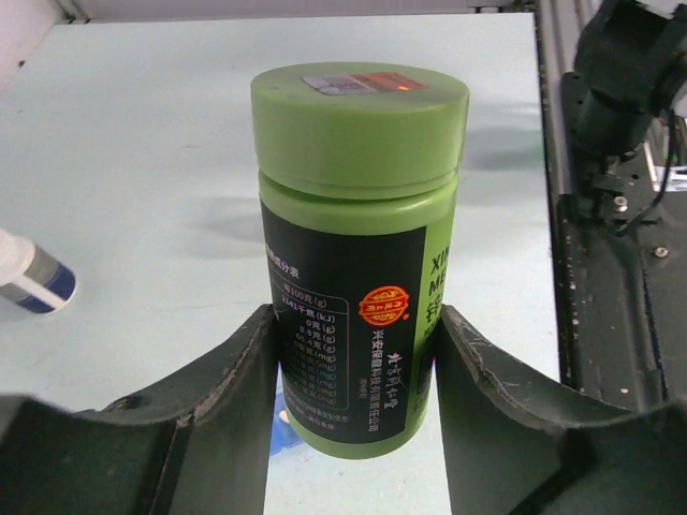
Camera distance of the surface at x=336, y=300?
4.4 in
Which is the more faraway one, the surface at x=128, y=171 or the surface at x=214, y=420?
the surface at x=128, y=171
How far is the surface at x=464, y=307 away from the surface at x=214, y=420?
13.2 in
